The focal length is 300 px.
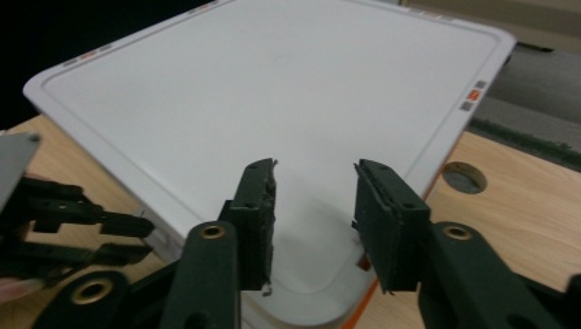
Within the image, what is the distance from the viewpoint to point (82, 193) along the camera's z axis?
0.791 ft

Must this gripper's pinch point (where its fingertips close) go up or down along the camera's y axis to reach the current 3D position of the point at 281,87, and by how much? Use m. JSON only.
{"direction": "up", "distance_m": 0.054}

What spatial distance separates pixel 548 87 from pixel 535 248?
1675 millimetres

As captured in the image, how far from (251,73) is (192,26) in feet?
0.308

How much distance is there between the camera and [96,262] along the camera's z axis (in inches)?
8.72

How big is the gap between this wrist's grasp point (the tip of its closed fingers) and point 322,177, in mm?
21

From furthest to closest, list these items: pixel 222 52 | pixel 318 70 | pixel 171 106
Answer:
1. pixel 222 52
2. pixel 318 70
3. pixel 171 106

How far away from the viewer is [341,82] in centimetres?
18.3

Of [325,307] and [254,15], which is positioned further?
[254,15]

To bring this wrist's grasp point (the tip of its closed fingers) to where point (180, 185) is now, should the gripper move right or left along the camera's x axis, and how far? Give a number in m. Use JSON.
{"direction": "left", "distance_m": 0.058}

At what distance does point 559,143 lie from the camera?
1.270 metres

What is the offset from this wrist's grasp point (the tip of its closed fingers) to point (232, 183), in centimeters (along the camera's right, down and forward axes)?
(-3.4, 0.2, 2.0)

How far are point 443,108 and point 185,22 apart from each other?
0.215 meters

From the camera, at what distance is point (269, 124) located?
0.159m

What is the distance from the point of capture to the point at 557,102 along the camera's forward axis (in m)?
1.406

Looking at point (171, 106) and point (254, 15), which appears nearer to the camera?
point (171, 106)

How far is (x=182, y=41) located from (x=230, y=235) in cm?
21.0

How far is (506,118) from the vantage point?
1384 mm

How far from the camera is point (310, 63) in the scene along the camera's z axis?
0.659 feet

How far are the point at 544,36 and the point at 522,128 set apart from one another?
15.21 inches

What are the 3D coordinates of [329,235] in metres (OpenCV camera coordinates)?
(0.015, 0.027, 0.113)

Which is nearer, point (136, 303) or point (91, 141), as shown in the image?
point (136, 303)

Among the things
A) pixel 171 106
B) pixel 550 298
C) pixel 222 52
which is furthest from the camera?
pixel 222 52

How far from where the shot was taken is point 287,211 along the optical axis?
0.395 ft

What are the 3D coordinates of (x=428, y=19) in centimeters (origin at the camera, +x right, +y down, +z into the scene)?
(11.4, -11.9, 24.4)

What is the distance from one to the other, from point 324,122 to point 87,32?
0.767 m

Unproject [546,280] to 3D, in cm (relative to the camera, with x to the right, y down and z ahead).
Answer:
(22.8, 10.3, 26.3)
